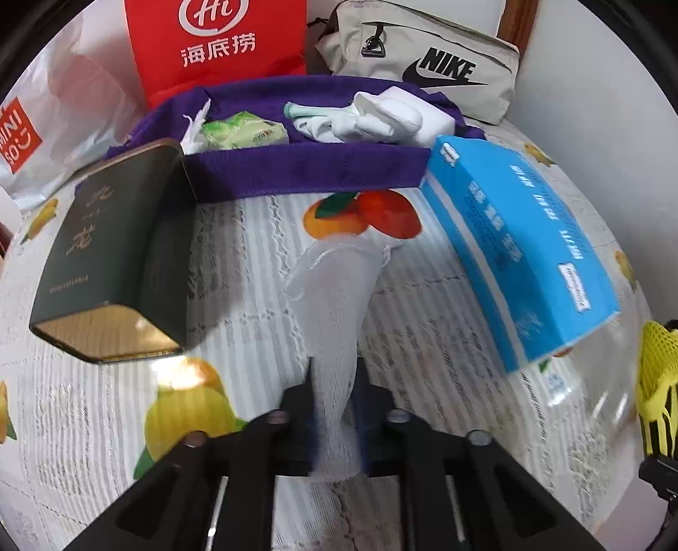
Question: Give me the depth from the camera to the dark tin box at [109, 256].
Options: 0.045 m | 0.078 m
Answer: 0.078 m

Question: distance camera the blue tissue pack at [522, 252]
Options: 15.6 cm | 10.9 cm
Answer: 10.9 cm

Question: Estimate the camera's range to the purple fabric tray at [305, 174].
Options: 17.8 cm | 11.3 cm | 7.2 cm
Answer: 17.8 cm

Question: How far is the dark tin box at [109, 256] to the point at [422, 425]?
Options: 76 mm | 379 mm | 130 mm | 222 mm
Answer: 130 mm

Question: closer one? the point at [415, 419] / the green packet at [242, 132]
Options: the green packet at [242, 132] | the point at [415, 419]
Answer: the point at [415, 419]

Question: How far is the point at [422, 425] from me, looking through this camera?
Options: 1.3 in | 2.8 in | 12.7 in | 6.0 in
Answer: 2.8 in

